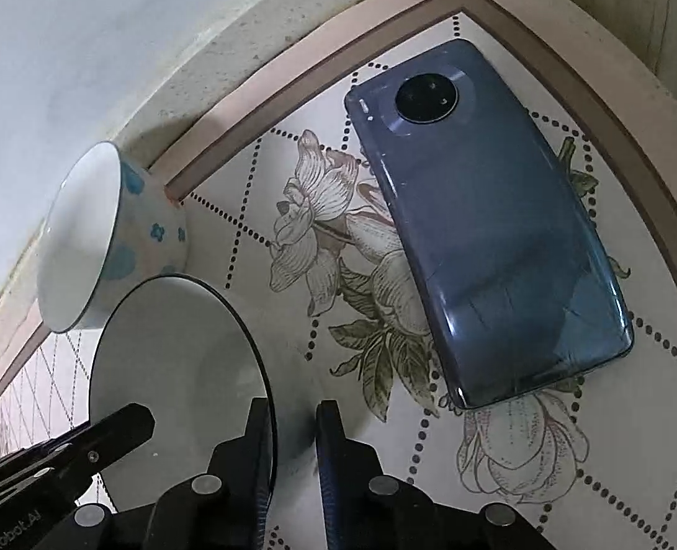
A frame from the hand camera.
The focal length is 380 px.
Find the blue phone. Give the pixel, then the depth in centimetres.
488,221, 14.1 cm
